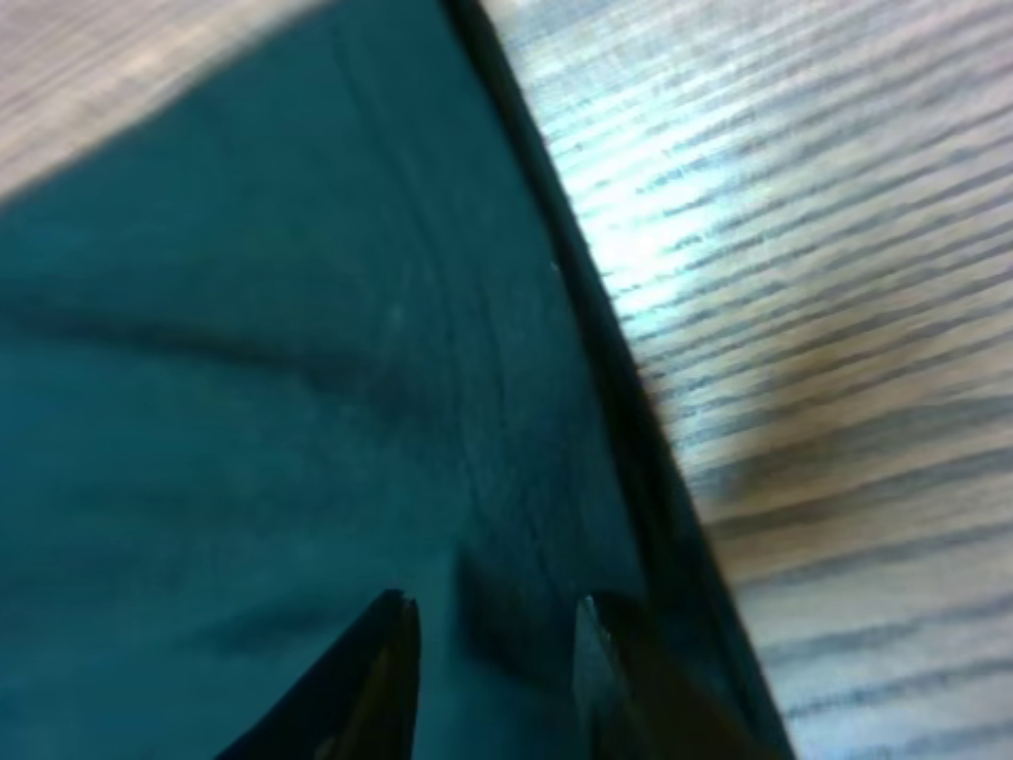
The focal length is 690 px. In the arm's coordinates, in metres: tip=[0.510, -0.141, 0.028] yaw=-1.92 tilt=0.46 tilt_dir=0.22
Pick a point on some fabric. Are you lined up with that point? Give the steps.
Fabric: at (216, 408)
Going straight down, the gripper lands at: (535, 564)
Offset right in the image ~ -0.068 m
Offset up in the image ~ 0.025 m
Image right, in the arm's axes = (cos(yaw), sin(yaw)) = (cos(-1.92), sin(-1.92)) = (-0.342, -0.940)
Image up, in the arm's axes = (-sin(yaw), cos(yaw)) = (0.940, -0.342)
Move = offset right * image right + offset up * image up = -0.068 * (-0.342, -0.940) + 0.025 * (0.940, -0.342) = (0.047, 0.055) m
Goal = tip + move = (0.510, -0.141) + (0.047, 0.055) = (0.557, -0.086) m
Distance to move = sqrt(0.047**2 + 0.055**2) = 0.072 m
Lined up (within 0.02 m)? 0.072 >= 0.02, so no
